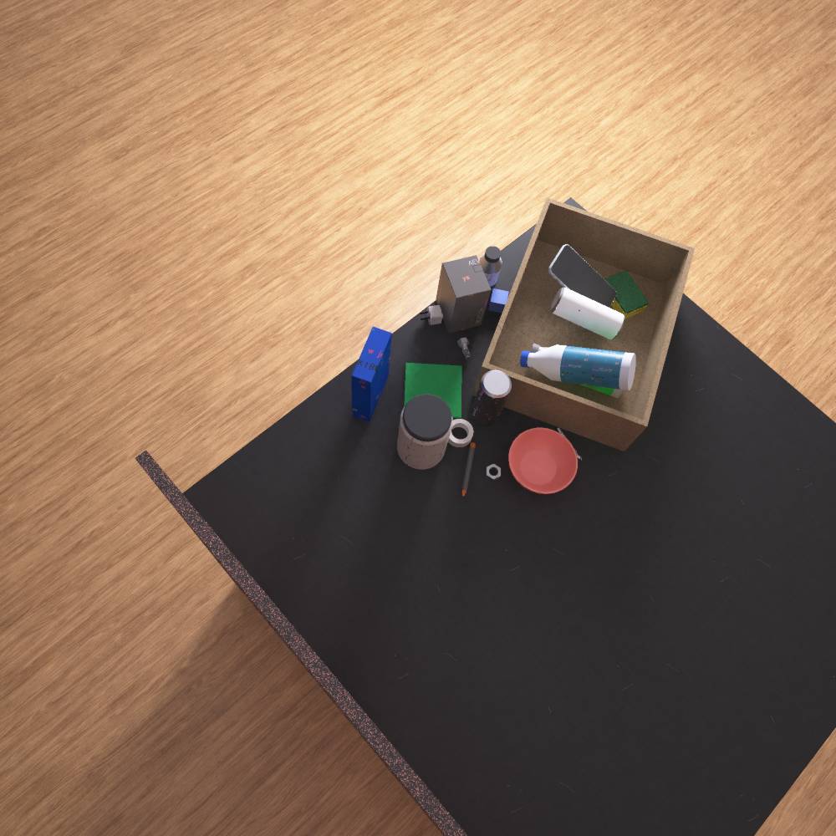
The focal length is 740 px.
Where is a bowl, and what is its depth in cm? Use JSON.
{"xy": [542, 461], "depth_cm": 135.7}
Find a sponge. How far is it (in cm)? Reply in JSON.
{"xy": [627, 295], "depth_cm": 147.6}
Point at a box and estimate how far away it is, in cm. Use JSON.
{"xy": [462, 293], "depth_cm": 134.2}
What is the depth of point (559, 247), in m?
1.550
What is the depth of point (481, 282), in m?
1.354
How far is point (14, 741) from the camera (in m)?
1.809
